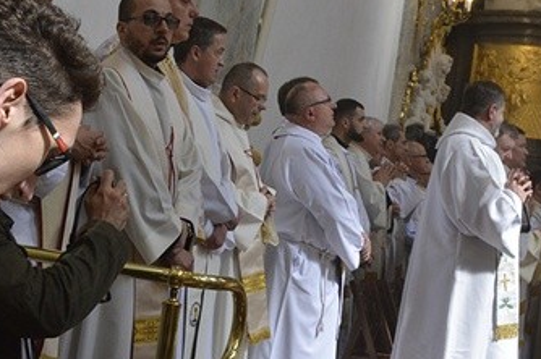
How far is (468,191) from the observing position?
7.93m

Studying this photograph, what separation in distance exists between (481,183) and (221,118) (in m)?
1.67

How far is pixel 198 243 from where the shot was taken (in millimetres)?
6190

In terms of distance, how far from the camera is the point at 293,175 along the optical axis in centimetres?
771

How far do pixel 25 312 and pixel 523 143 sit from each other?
8.02 meters

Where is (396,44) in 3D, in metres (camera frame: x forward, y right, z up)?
(16.03, 1.41, 1.52)

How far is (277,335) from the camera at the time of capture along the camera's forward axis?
7680mm

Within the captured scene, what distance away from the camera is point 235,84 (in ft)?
24.0

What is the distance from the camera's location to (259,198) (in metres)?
7.04

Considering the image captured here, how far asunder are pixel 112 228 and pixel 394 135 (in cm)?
864

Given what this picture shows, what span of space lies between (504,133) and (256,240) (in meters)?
2.50

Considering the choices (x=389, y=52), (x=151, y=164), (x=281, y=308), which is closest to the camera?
(x=151, y=164)

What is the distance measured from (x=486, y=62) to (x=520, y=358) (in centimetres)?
586

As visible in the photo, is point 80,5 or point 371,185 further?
point 371,185

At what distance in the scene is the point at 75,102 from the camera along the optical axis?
200cm

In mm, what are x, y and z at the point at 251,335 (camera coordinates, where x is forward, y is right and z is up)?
(7090, -93, -779)

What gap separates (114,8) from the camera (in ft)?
21.5

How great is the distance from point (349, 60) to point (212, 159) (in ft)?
23.5

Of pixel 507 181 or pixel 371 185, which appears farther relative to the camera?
pixel 371 185

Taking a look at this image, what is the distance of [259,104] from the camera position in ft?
24.0

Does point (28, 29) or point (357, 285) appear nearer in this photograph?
point (28, 29)

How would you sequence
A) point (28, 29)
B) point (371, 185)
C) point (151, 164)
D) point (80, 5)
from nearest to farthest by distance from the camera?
point (28, 29)
point (151, 164)
point (80, 5)
point (371, 185)

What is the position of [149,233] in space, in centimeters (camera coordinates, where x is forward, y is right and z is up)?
(508, -43, -19)
